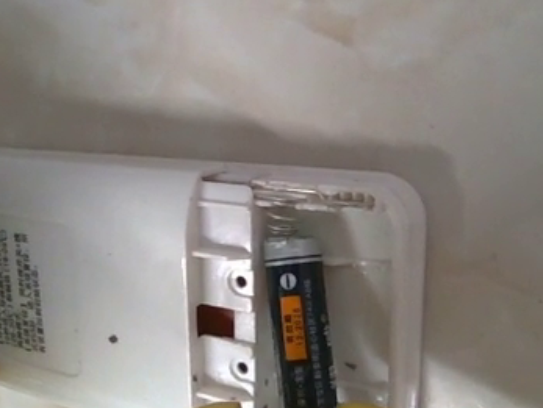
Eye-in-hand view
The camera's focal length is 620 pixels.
**how far away is the remote control at <36, 288> from pixel <63, 239>
(in cm)**
roughly 1.3 cm

**Estimate, in the real 3D scene, the distance from pixel <171, 280> to the counter at <490, 7>. (in cm)**
roughly 6.9 cm

**Which is nearer in depth, the counter at <490, 7> or the remote control at <36, 288>?**
the counter

